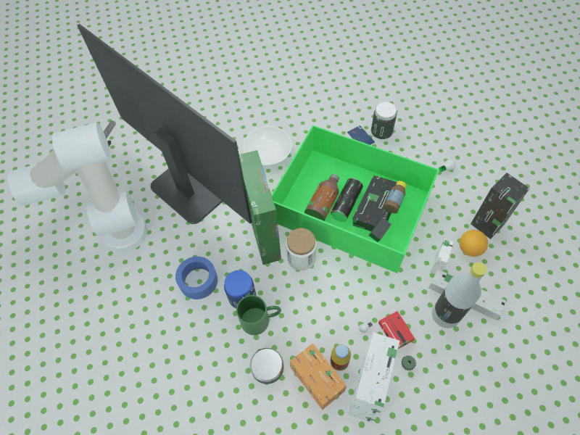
From the lens, the bowl at x=268, y=144 is about 1.64 m away.
The z-distance from the camera to the jar at x=238, y=286 is 1.29 m.
From the viewpoint of this photo, the box at x=499, y=205 is 1.33 m away.
From the viewpoint of this photo, point x=167, y=65 is 1.85 m away.
Of the two, point x=393, y=204 and point x=333, y=46, the one nearest the camera is point x=393, y=204.
The distance between the lens and point x=336, y=285 is 1.39 m.
The estimated depth of point x=395, y=316 from the camera is 1.32 m.
Along the camera's viewing axis, point x=247, y=319 is 1.35 m out.
